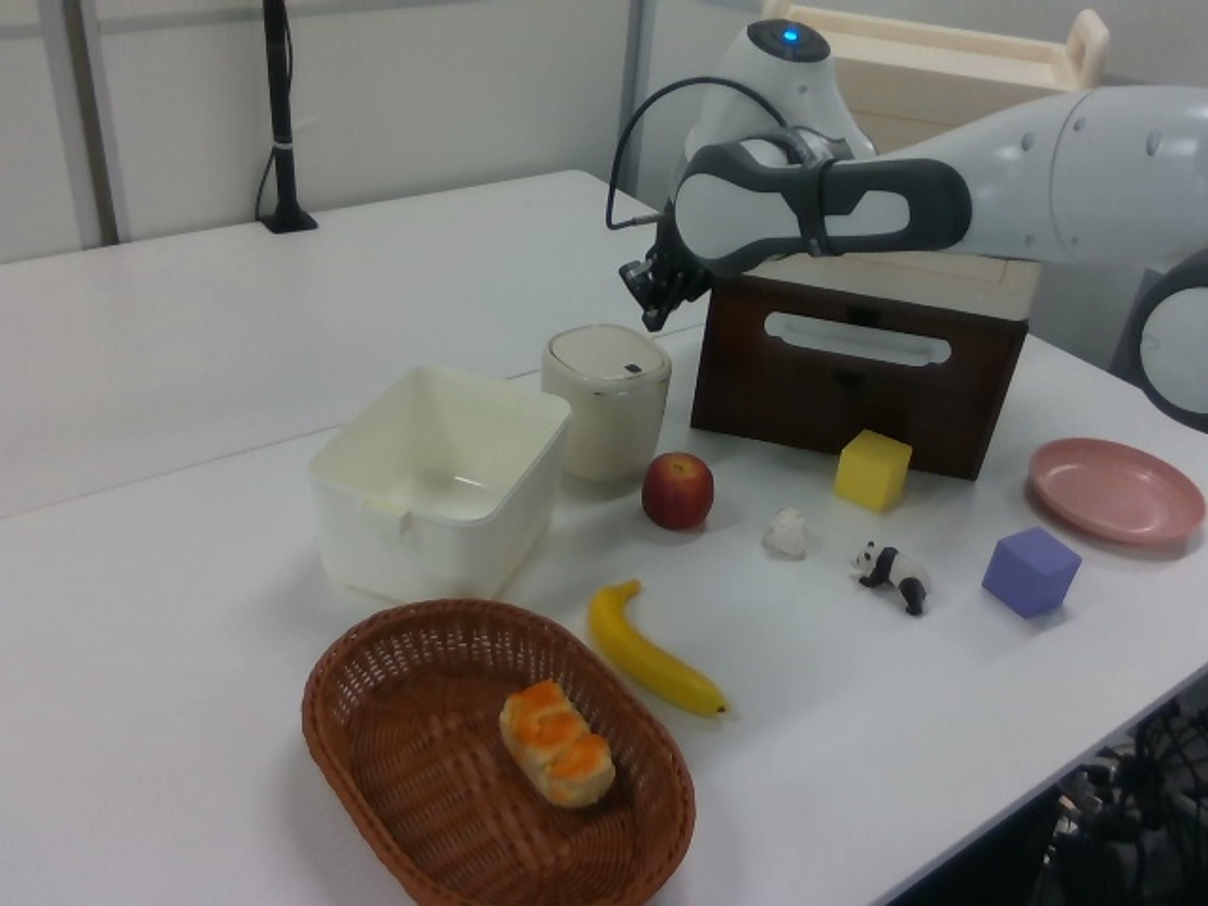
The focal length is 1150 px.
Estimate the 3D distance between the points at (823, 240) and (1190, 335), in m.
0.276
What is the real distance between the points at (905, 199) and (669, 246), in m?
0.348
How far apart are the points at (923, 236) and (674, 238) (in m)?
0.342
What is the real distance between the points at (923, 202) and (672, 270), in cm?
38.8
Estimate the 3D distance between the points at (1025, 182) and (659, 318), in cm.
50.6
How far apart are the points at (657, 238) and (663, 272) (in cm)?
3.7
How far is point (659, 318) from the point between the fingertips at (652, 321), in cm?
2.5
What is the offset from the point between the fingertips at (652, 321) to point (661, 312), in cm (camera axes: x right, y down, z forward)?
0.8, -0.6, -3.2
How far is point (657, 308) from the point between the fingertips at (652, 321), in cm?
3.5
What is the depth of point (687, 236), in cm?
89.8
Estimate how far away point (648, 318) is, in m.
1.181
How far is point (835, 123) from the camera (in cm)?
90.9
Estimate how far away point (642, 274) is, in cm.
110.9
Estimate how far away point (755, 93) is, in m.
0.917
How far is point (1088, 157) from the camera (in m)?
0.687
